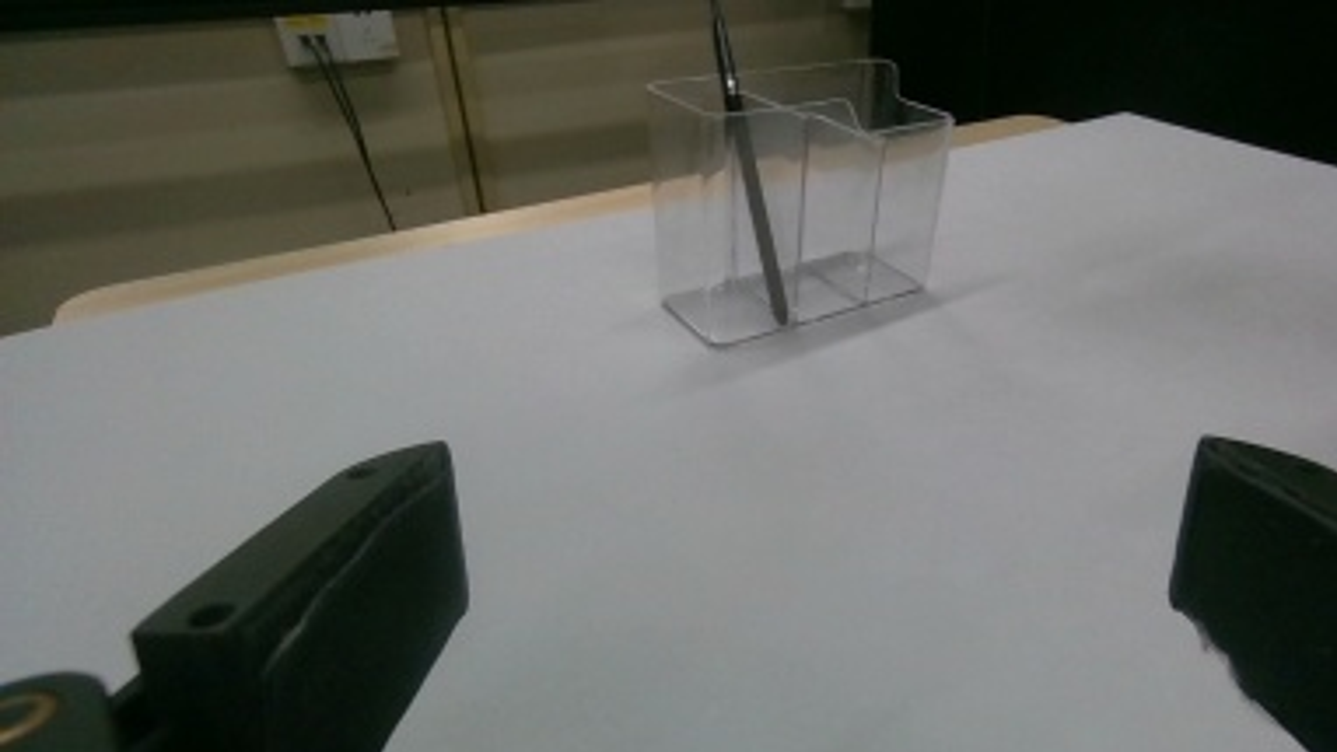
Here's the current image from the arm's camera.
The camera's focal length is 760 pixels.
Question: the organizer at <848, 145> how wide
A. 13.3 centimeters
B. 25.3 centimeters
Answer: A

